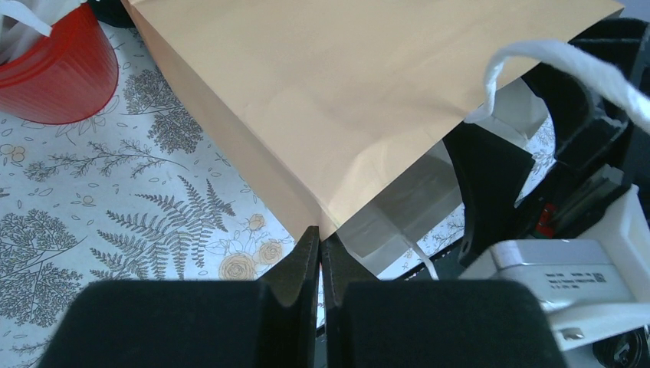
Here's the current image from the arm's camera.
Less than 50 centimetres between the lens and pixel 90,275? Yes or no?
Yes
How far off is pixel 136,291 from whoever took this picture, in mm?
34 millimetres
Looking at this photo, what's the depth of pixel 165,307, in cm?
3.3 centimetres
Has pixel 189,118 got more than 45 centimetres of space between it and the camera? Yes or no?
No
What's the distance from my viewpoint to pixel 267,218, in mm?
378 millimetres
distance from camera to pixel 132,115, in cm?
32.0 centimetres
